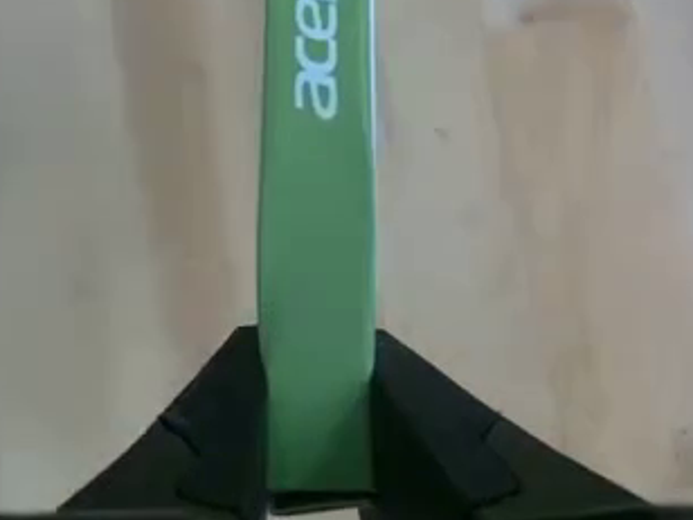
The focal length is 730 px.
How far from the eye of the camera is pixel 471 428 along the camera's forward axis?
0.250 feet

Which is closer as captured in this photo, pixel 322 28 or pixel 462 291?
pixel 322 28

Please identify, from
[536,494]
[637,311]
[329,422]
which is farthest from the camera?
[637,311]

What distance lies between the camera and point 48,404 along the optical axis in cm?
23.3

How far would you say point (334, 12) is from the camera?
10.3cm

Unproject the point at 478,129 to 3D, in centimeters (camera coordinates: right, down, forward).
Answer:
(4.0, -4.1, 23.5)

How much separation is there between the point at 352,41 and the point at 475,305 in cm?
13.9

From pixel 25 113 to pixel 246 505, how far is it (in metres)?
0.22

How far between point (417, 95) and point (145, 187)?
0.09m

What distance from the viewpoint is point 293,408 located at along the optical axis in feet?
0.29

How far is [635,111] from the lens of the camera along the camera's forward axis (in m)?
0.23

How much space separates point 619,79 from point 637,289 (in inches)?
2.51

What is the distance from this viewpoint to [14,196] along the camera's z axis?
0.24m

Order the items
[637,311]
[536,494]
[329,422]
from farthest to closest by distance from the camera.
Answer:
[637,311] > [329,422] > [536,494]

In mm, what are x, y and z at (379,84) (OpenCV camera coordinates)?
(10, -56, 239)

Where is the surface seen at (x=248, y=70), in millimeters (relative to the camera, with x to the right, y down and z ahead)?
(-33, -63, 242)

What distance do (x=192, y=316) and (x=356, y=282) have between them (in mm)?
149

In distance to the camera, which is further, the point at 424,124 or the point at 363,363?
the point at 424,124

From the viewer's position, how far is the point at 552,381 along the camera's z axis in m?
0.23

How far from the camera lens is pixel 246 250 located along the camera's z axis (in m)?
0.23

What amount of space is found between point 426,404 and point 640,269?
165 millimetres

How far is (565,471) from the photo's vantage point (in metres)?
0.07

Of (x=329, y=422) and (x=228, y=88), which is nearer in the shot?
(x=329, y=422)
